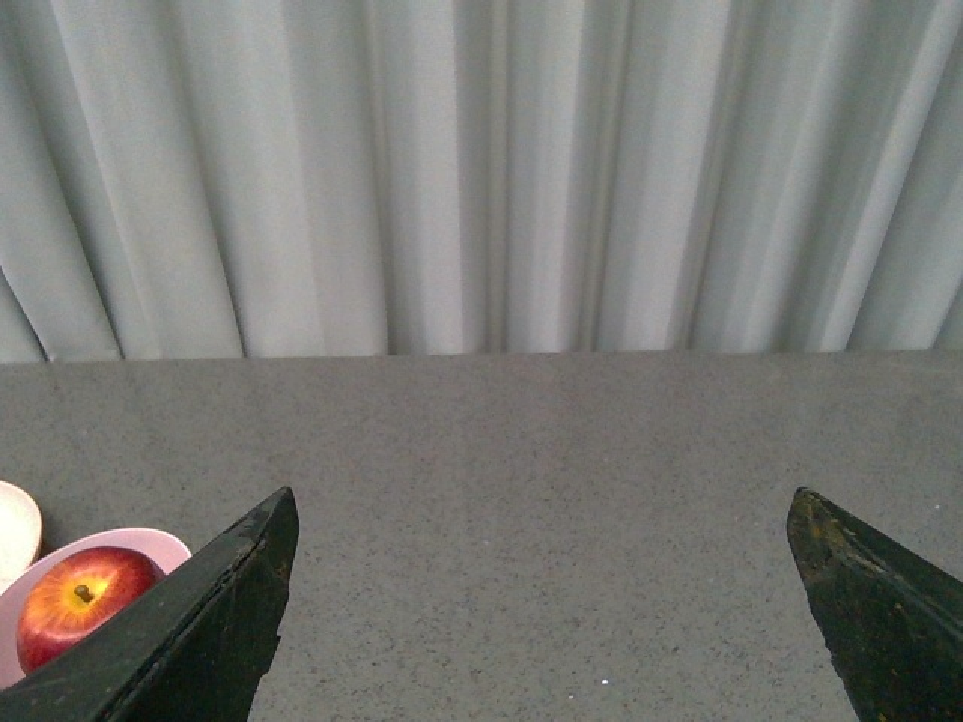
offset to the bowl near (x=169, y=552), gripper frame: 22.5 centimeters left / 24.6 centimeters down / 21.5 centimeters forward
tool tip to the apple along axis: 14.6 centimeters
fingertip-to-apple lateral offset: 22.0 centimeters left
